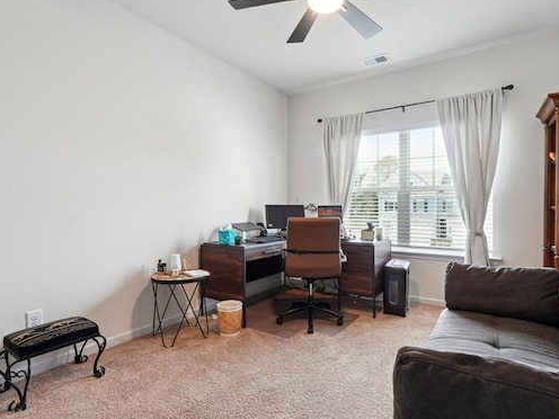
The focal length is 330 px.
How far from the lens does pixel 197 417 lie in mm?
1795

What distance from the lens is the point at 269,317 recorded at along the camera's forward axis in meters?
3.43

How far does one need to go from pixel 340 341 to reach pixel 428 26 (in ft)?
9.64

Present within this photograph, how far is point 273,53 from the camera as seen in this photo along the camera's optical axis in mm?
3634

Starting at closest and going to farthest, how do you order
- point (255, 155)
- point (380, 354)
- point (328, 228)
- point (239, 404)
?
1. point (239, 404)
2. point (380, 354)
3. point (328, 228)
4. point (255, 155)

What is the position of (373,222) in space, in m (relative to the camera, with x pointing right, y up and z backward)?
(1.22, -0.17, -4.26)

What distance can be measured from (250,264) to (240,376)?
1.77 meters

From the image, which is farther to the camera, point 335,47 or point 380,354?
point 335,47

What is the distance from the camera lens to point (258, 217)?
437 cm

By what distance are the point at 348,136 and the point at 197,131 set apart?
1.93 metres

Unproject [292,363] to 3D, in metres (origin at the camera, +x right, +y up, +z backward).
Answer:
(0.10, -1.13, -2.41)

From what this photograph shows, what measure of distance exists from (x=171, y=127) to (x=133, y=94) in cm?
45

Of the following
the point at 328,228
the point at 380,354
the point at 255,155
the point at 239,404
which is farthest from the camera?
the point at 255,155

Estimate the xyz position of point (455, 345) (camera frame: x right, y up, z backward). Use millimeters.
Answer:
(832, -640, -1536)

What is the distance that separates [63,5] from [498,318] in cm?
360

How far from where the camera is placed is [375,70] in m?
4.06

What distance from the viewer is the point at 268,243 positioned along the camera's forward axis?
351cm

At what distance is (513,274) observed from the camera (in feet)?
6.45

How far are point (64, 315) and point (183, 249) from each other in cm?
115

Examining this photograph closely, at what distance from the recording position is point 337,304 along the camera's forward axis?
3.70 m

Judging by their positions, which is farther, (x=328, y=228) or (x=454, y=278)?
(x=328, y=228)

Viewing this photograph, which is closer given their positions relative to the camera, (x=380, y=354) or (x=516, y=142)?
(x=380, y=354)

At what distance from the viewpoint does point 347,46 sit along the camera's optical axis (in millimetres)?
3460
